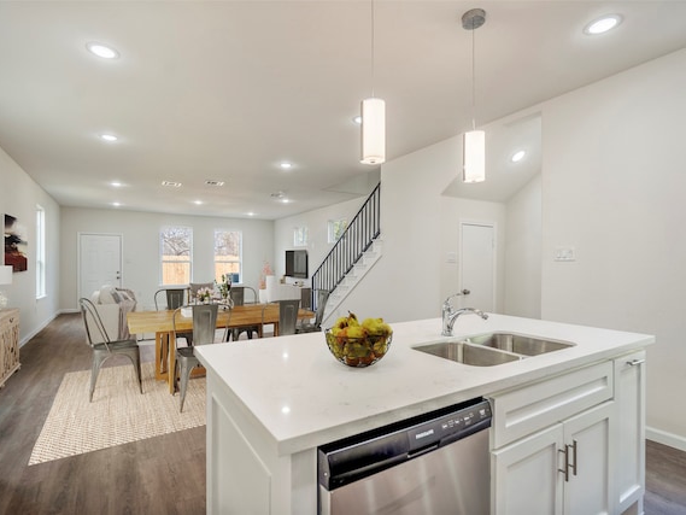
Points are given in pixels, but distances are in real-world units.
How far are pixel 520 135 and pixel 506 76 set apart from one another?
123 centimetres

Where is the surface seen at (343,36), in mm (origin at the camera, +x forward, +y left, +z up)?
(2264, 2, 1384)

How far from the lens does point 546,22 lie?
7.06ft

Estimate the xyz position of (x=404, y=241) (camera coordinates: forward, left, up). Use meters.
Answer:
(4.76, -0.81, 0.21)

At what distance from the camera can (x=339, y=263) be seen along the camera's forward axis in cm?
750

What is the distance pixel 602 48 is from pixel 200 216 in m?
9.89

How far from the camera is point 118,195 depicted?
24.3ft

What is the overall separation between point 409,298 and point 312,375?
348 cm

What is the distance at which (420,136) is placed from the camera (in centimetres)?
407

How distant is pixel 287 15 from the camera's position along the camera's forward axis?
2.06 m

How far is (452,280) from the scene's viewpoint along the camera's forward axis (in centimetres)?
433

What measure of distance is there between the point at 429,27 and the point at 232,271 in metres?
9.87

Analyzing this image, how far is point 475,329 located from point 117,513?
2.18 m

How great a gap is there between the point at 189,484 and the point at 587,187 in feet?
11.8

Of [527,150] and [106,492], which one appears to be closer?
[106,492]

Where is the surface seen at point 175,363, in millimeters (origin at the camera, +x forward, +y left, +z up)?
(3624, 1695, -1071)

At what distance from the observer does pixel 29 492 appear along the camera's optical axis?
203cm

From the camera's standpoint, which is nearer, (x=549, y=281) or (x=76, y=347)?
(x=549, y=281)

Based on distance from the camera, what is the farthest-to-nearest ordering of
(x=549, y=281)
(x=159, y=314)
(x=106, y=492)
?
(x=159, y=314) → (x=549, y=281) → (x=106, y=492)

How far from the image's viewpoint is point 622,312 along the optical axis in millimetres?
2783

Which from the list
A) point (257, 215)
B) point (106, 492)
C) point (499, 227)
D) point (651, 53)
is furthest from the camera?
point (257, 215)

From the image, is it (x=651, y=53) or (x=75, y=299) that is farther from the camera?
(x=75, y=299)

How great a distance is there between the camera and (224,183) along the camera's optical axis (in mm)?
6388
